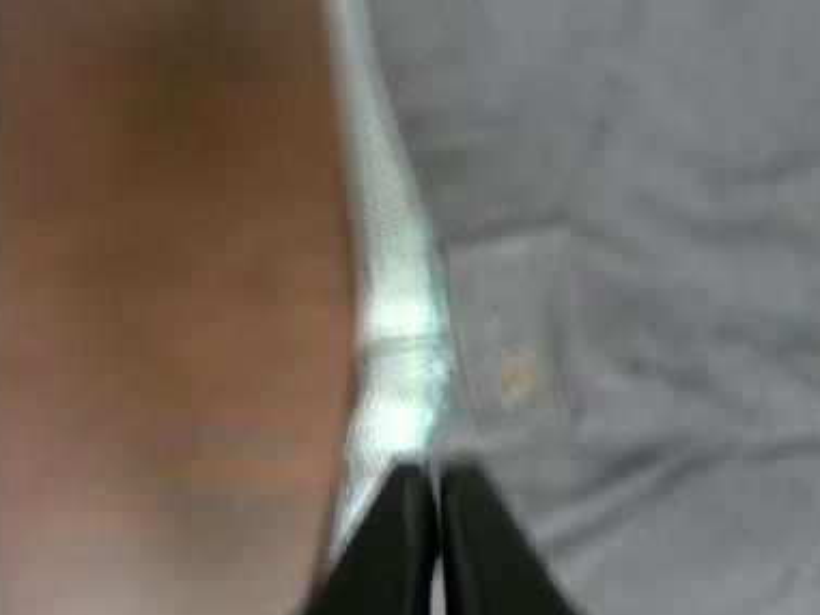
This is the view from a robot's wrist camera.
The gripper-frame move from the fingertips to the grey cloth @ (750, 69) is 14.1 centimeters right, 0.5 centimeters up and 25.0 centimeters forward.
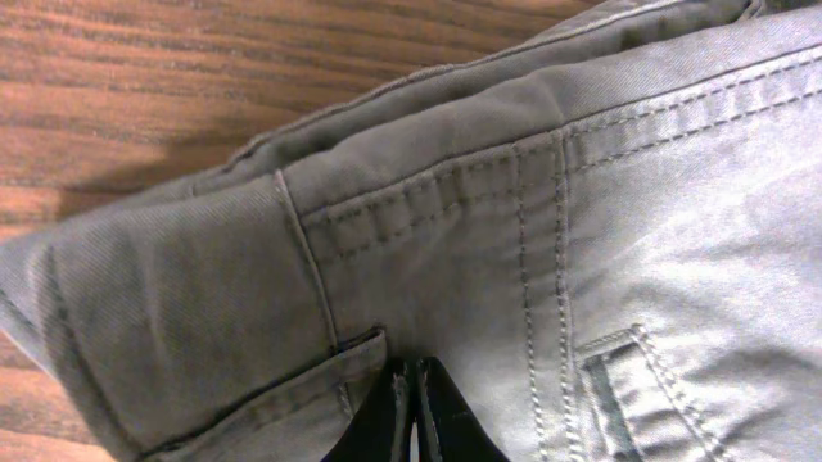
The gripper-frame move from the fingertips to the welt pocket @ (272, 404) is 3.3 centimeters left, 0.8 centimeters down and 0.1 centimeters back.
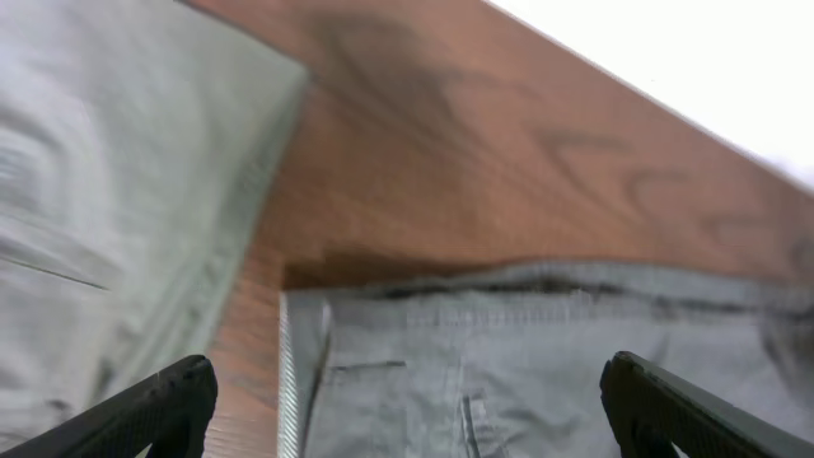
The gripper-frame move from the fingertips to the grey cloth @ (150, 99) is 13.4 centimeters left, 3.9 centimeters up and 14.9 centimeters forward.
